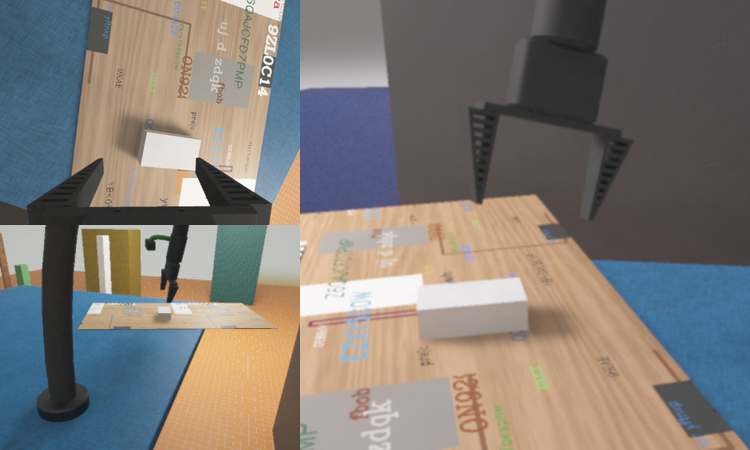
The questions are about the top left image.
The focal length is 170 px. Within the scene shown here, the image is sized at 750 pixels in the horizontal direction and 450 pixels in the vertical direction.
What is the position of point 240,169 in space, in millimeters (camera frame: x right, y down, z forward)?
(163, 103, 306)

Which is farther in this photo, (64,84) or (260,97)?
(260,97)

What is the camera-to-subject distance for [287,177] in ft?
3.96

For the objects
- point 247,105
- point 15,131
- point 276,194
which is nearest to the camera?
point 15,131

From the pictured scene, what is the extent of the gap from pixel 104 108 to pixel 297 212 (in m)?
1.72

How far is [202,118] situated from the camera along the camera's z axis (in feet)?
0.91

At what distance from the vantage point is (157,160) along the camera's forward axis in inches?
9.25

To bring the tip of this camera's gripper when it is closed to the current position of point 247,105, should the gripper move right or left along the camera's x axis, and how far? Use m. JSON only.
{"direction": "right", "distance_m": 0.171}

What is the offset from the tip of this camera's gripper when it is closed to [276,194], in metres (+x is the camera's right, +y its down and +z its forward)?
(0.251, 0.111, 0.174)

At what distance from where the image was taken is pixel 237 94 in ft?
0.96

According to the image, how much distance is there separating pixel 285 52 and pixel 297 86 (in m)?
0.07

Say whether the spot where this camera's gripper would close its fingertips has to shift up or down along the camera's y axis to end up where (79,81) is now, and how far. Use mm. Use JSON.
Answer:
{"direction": "up", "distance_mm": 92}

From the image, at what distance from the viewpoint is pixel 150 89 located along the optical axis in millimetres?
251

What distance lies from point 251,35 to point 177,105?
0.18 metres

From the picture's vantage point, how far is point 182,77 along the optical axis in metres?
0.26

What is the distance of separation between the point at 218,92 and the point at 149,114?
0.406 ft

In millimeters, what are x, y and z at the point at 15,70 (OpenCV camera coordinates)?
(-164, -51, 207)

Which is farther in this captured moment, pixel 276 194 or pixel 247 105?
pixel 276 194

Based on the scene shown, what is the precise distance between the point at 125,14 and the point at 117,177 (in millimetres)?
231

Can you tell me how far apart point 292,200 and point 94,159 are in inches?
63.00

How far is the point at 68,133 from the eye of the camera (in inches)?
8.98

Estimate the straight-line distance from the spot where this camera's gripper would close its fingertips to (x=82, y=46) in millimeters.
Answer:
175

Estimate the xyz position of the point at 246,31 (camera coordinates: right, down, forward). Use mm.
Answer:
(163, -138, 289)

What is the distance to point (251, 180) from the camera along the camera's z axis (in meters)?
0.32

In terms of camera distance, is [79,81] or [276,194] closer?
[79,81]

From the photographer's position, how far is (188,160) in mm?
248

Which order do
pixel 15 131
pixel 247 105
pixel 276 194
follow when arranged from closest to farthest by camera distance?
pixel 15 131 < pixel 247 105 < pixel 276 194
